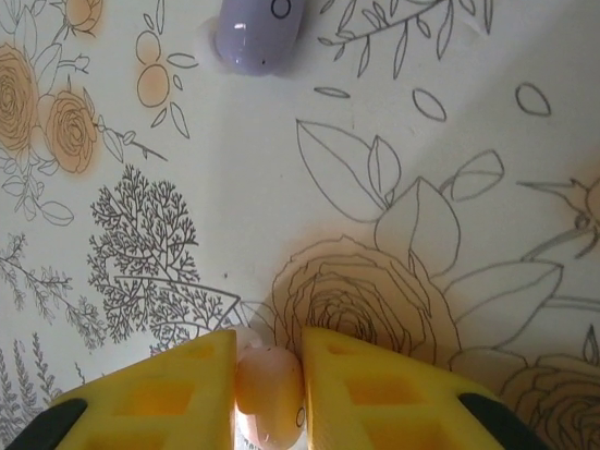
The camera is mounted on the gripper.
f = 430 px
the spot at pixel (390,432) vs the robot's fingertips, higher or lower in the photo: lower
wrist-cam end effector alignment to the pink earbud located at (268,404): left 0.1 centimetres; down 0.5 centimetres
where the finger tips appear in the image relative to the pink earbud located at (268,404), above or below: above
